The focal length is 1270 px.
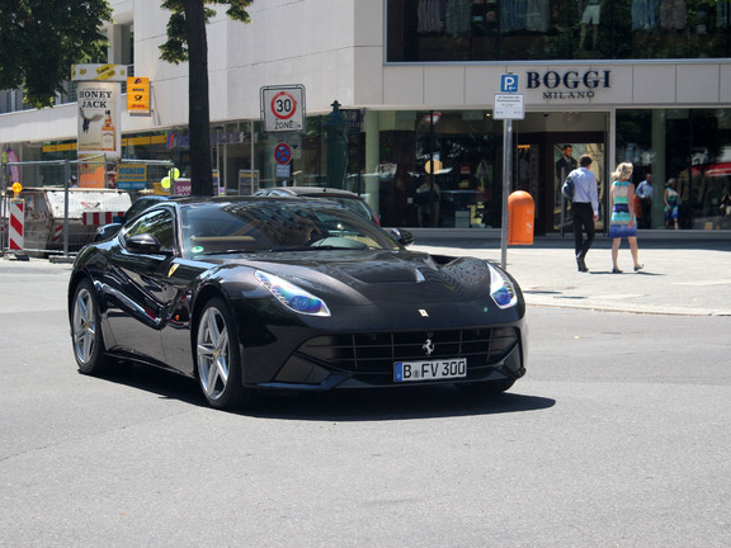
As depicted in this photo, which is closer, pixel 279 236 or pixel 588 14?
pixel 279 236

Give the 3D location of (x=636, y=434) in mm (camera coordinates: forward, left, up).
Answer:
(6778, -1452, -860)

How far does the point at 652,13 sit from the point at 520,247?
6811 mm

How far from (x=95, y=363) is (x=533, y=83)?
2292 centimetres

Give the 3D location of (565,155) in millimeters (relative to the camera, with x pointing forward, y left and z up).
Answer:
(32052, -5065, 3006)

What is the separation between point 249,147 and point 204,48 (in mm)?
12283

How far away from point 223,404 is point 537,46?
24.9 m

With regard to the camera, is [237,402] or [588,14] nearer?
[237,402]

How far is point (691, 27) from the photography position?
30687 mm

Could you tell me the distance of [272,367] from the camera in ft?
23.7

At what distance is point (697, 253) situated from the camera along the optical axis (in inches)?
1039

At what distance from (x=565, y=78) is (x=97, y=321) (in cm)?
2306

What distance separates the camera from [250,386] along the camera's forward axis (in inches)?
289

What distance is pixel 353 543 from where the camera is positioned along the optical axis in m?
4.65

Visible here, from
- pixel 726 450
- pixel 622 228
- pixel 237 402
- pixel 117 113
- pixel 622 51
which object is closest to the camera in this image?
pixel 726 450

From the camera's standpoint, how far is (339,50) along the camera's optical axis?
32.5 m

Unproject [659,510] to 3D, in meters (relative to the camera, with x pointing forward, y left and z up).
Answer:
(5.09, -1.18, -0.95)

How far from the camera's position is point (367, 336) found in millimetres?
7207

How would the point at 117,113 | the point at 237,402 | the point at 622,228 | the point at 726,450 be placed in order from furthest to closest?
the point at 117,113 → the point at 622,228 → the point at 237,402 → the point at 726,450

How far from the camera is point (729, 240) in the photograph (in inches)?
1199

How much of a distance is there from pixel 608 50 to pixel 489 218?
5063 mm

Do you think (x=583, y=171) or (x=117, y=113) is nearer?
(x=583, y=171)

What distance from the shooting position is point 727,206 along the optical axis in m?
30.9
